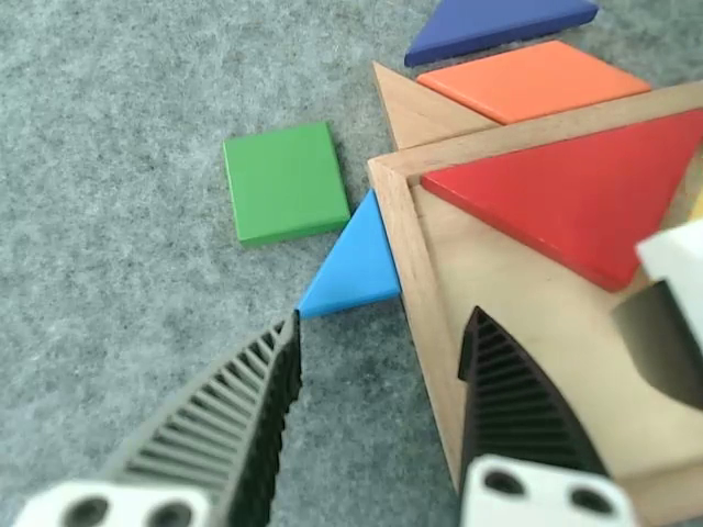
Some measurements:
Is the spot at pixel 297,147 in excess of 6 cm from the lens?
Yes
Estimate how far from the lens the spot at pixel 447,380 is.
It's 12.7 cm away.
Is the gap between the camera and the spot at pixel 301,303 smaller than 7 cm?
No
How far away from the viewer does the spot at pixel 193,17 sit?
It's roughly 16.2 cm from the lens.
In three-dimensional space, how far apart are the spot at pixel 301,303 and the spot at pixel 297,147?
That's roughly 4.6 cm.
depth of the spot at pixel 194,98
Depth: 15.4 cm.
